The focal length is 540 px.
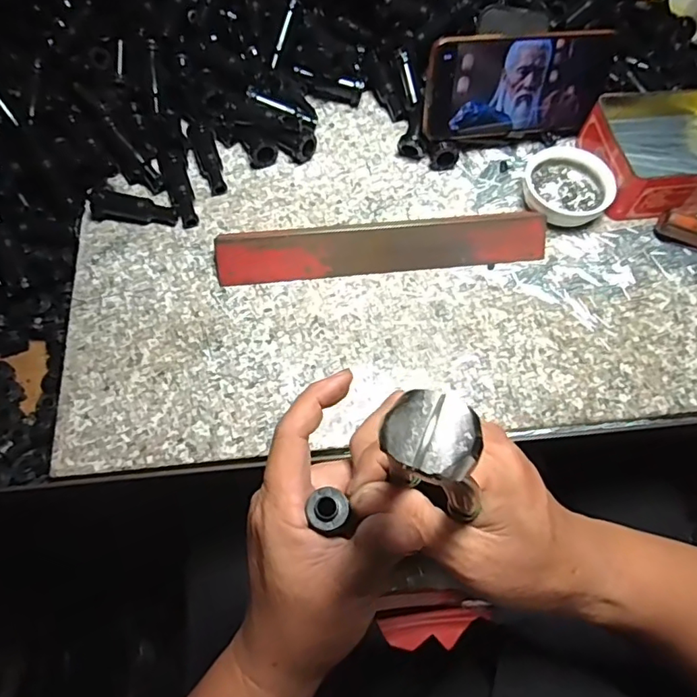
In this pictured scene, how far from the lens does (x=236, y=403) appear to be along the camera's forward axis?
1.242 feet

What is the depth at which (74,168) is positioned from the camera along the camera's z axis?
1.440ft

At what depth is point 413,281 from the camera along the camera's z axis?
1.416 ft

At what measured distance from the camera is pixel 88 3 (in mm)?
505

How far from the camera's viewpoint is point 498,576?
0.225 m

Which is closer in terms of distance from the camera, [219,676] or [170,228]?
[219,676]

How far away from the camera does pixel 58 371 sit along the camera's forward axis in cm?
39.0

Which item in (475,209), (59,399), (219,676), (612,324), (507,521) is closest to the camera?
(507,521)

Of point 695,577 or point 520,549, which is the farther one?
point 695,577

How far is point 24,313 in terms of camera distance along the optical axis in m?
0.414

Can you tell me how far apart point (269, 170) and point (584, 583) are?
0.396 meters

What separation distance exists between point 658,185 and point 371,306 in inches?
10.03

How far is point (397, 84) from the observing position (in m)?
0.503

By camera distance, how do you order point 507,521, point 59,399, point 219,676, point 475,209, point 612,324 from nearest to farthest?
point 507,521 < point 219,676 < point 59,399 < point 612,324 < point 475,209

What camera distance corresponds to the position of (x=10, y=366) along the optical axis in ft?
1.339

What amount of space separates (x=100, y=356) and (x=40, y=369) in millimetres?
59

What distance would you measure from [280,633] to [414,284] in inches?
10.83

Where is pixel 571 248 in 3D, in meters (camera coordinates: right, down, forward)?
(0.187, -0.084, 0.456)

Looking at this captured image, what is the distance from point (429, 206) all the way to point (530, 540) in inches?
12.49

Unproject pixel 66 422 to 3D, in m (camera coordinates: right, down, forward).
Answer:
(-0.191, 0.050, 0.368)

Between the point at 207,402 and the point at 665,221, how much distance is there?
397 millimetres

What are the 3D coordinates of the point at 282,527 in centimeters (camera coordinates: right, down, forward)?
(-2.8, 7.6, 23.2)
